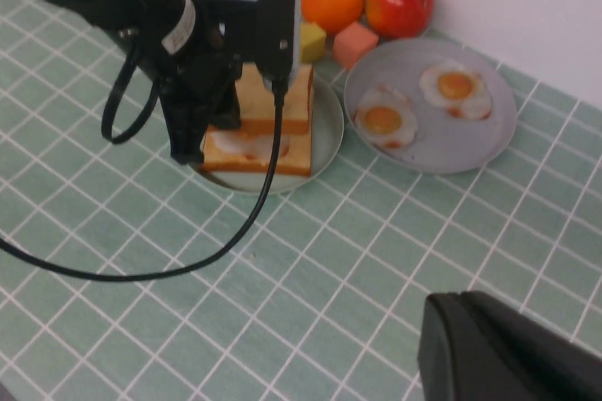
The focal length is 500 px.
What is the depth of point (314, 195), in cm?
52.6
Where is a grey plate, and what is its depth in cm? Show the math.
Location: (457, 145)
Edge pixels: (352, 69), (509, 142)
Size in pixels = sqrt((509 - 352)^2 + (142 - 69)^2) = 173 px
True size: about 18.7 cm
Distance from the camera = focal length * true size / size in pixels = 500 * 18.7 / 173 = 54.0 cm
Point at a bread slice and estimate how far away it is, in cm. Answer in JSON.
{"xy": [256, 99], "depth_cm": 50.7}
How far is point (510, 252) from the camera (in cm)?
49.4
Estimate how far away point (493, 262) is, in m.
0.489
